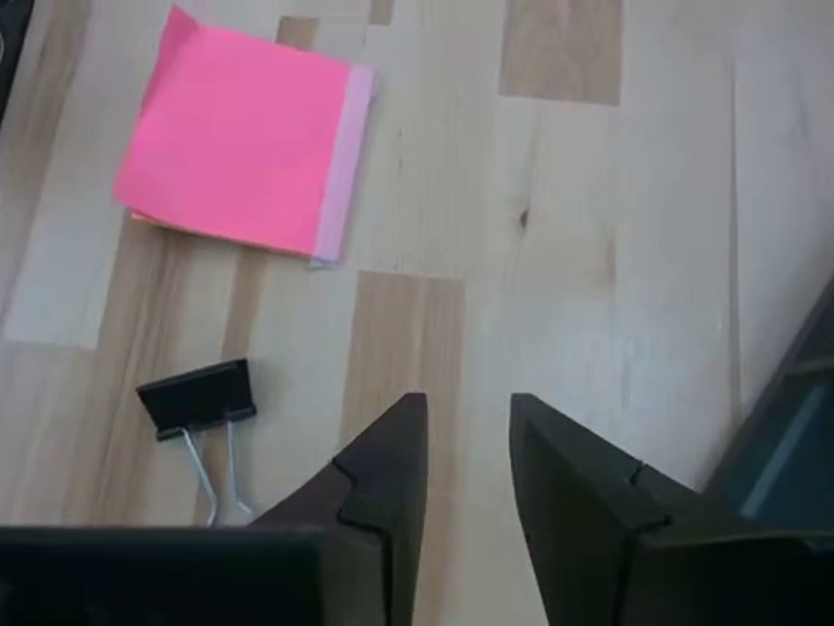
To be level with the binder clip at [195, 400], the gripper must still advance 6.4cm.
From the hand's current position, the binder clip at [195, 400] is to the left.
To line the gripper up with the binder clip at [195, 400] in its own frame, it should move 8.2cm left and 3.3cm down.
